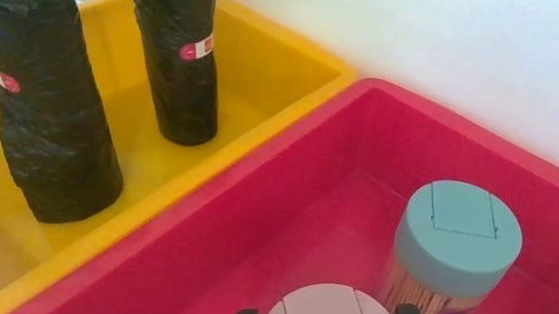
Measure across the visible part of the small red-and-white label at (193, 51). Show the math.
True span ≈ 2.1 cm
Opposite edges: (180, 56), (213, 44)
Span in the image = √((213 − 180)² + (56 − 44)²) = 35 px
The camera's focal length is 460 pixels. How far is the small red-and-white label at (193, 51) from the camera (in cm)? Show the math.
Depth = focal length × true span ÷ span in the image = 460 × 2.1 ÷ 35 = 27.6 cm
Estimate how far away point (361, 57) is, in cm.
29.7
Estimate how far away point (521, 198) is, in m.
0.24
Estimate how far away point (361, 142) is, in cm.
29.3
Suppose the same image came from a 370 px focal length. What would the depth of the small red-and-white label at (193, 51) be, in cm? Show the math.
Depth = focal length × true span ÷ span in the image = 370 × 2.1 ÷ 35 = 22.2 cm
